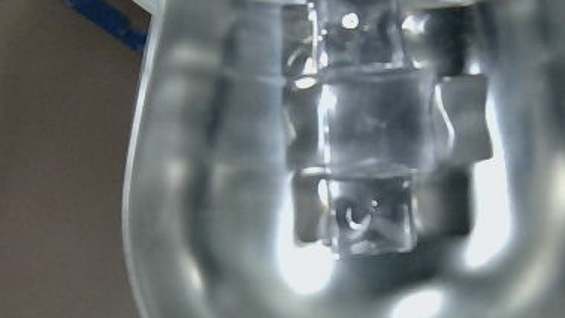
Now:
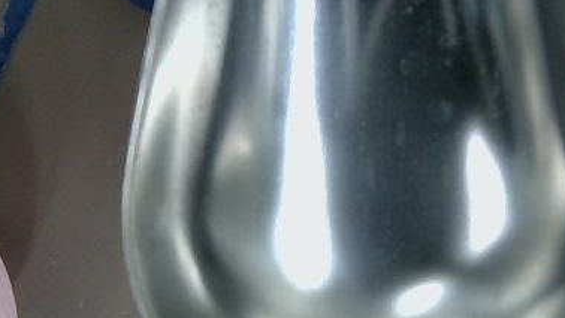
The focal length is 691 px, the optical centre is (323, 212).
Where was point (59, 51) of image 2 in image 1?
[11, 69]
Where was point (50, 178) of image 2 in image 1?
out of view
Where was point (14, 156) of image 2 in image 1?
out of view
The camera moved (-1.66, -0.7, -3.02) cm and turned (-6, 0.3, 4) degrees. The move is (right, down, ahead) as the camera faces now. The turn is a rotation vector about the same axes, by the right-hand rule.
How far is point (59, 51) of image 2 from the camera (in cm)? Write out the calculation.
Match in image 1: (11, 69)
Lens distortion: small
With the camera's turn undone = (11, 69) rotated by (6, -0.3, -4) degrees = (-14, 14)
Disparity in x = -14 − 59 = -73 px
Pixels from centre = -14 − 323 = -337 px
Depth = (focal length × move right − pixels from centre × move ahead) / disparity = (691 × (-1.66) − (-337) × (-3.02)) / (-73) = (-1147.06 − 1017.74) / (-73) = -2164.8 / (-73) = 29.7 cm
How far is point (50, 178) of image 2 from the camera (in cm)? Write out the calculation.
Match in image 1: out of view, so can't triangulate
Depth by eye ≈ 32.7 cm
